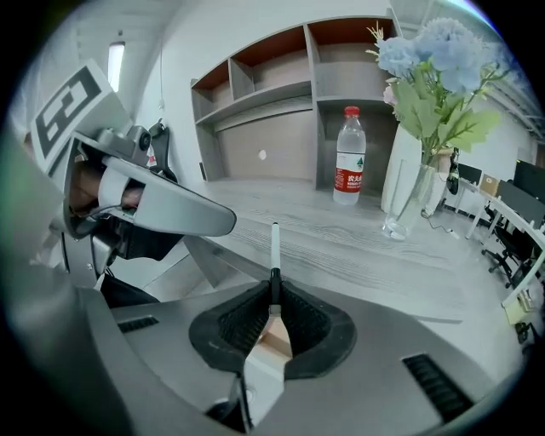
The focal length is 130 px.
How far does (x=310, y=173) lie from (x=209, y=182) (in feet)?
1.810

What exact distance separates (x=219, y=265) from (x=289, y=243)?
0.857 meters

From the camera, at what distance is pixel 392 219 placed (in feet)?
0.628

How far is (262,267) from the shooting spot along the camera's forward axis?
0.165m

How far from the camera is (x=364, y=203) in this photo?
0.301 m

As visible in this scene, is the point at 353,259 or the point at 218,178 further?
the point at 218,178

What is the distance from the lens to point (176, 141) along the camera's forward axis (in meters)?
1.018

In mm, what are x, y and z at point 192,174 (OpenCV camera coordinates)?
(-787, -432, 1096)

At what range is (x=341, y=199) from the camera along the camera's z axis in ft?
0.968

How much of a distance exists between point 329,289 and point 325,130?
0.489 m

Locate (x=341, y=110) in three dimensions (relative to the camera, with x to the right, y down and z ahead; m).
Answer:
(0.219, -0.354, 0.319)

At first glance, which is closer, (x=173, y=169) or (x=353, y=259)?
(x=353, y=259)

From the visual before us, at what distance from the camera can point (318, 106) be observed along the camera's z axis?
11.24 inches

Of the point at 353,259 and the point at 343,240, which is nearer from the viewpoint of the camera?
the point at 353,259

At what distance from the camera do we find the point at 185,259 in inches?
30.20

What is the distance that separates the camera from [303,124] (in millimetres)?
428

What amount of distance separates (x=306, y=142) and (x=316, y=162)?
0.546 ft
